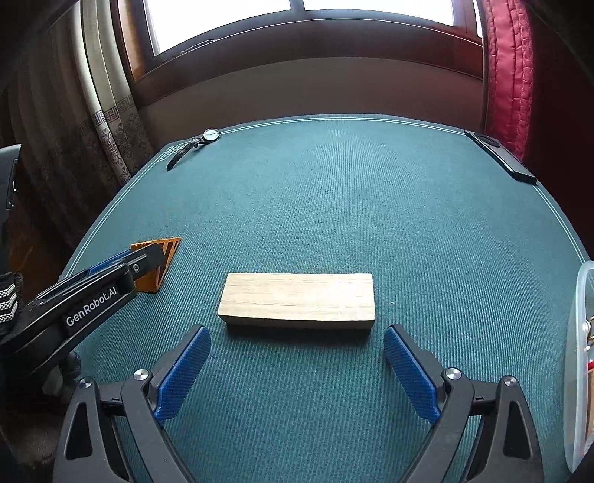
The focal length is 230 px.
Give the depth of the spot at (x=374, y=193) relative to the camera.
19.7 centimetres

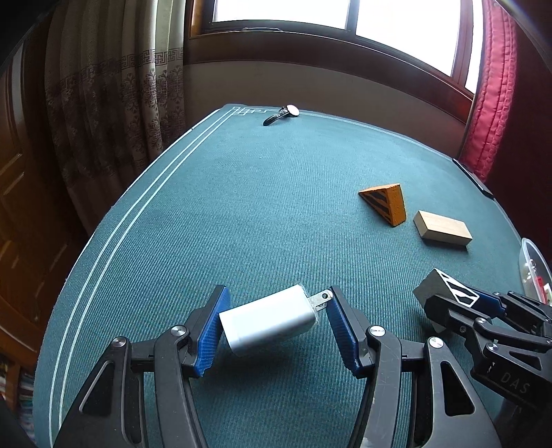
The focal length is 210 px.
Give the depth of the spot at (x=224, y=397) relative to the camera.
9.2 centimetres

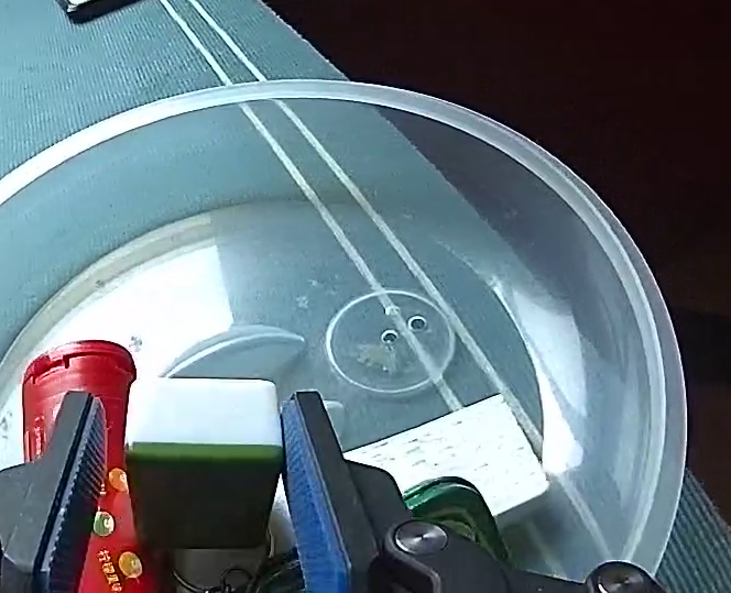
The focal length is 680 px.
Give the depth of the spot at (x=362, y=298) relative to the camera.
21.2 centimetres

